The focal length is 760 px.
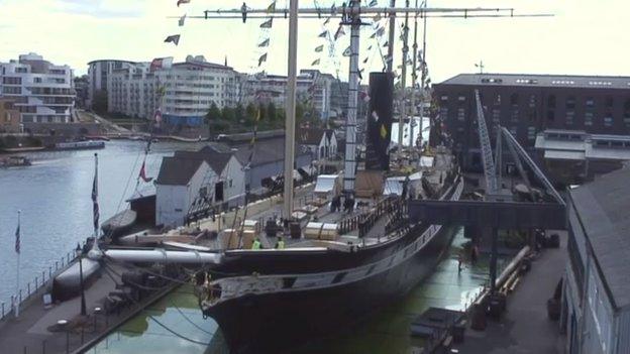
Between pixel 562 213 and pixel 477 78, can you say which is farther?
pixel 477 78

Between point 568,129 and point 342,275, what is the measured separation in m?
45.3

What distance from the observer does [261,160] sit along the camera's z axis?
162 ft

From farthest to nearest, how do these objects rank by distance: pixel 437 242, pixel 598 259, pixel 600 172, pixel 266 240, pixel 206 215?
pixel 600 172 > pixel 437 242 > pixel 206 215 > pixel 266 240 > pixel 598 259

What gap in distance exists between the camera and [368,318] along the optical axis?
22719mm

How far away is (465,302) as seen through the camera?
83.2 feet

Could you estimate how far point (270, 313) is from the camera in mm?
18297

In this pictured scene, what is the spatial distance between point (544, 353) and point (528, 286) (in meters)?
7.03

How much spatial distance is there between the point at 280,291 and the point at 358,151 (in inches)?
1001

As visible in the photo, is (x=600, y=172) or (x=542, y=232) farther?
(x=600, y=172)

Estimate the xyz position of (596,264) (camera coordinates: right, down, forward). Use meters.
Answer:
(4.59, 1.43, 12.36)

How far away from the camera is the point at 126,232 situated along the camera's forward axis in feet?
112

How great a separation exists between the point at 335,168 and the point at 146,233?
2023 cm

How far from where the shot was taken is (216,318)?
57.9 ft

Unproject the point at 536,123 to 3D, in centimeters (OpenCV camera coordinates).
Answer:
(1784, -431, 6091)

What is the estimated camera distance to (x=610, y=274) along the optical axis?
36.5 feet

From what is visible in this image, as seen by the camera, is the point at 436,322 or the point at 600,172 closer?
the point at 436,322

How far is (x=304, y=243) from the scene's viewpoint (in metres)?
19.1

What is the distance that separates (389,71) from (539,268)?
1030 cm

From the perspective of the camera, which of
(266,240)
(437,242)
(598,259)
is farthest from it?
(437,242)

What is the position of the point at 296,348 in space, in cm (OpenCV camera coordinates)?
(-49, 446, 1967)

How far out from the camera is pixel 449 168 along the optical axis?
136 ft

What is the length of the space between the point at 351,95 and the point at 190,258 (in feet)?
34.7
